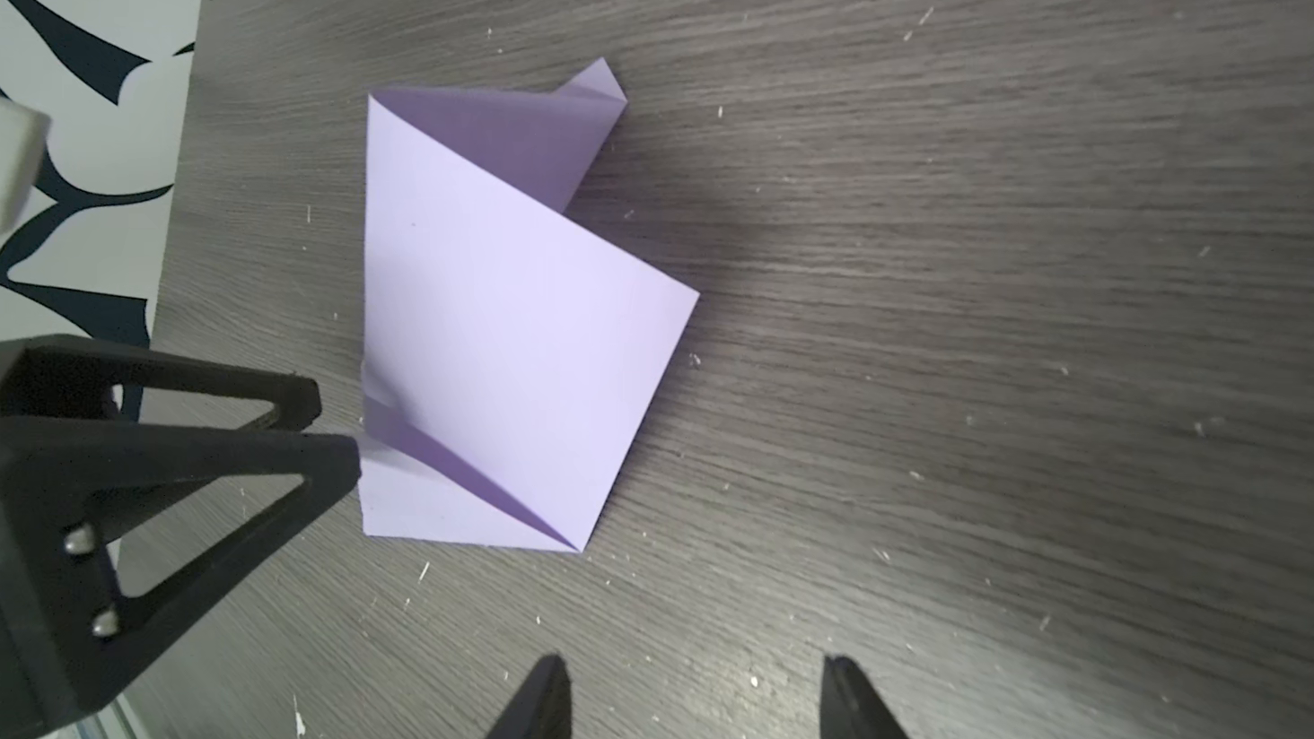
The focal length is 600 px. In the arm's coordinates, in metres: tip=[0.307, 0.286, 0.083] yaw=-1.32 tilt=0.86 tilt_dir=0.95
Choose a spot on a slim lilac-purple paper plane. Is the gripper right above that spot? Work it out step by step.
Slim lilac-purple paper plane: at (526, 329)
Spot straight below the gripper: (852, 595)
Gap right in the picture ≈ -0.077 m
Gap up in the picture ≈ 0.064 m
Picture right, in the arm's axes = (cos(yaw), sin(yaw)) = (cos(-1.32), sin(-1.32)) = (0.248, -0.969)
Picture up, in the arm's axes = (-sin(yaw), cos(yaw)) = (0.969, 0.248)
Move = gap right × picture right + gap up × picture up = -0.077 × (0.248, -0.969) + 0.064 × (0.969, 0.248) = (0.043, 0.090) m
Target = tip + move = (0.307, 0.286) + (0.043, 0.090) = (0.350, 0.376) m
Length of the move = √(0.043² + 0.090²) = 0.100 m
Lined up (within 0.02 m)? 0.100 ≥ 0.02, so no
